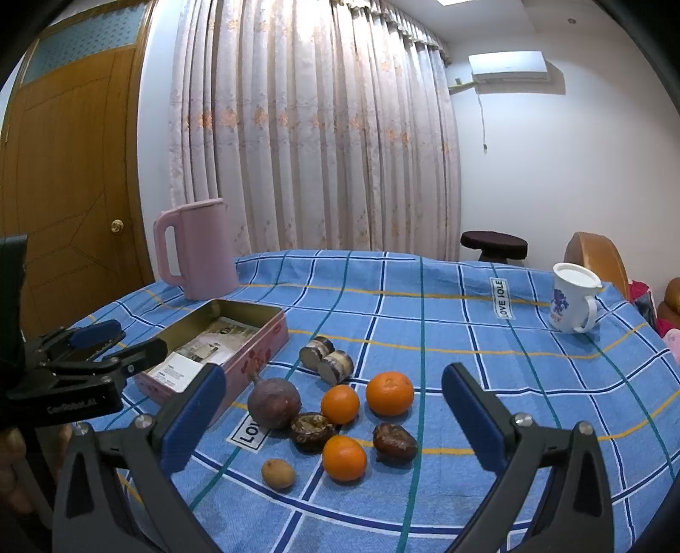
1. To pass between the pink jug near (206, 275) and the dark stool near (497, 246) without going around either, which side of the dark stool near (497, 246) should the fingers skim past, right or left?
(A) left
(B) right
A
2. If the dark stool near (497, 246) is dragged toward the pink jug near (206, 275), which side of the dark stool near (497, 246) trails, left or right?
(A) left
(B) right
B
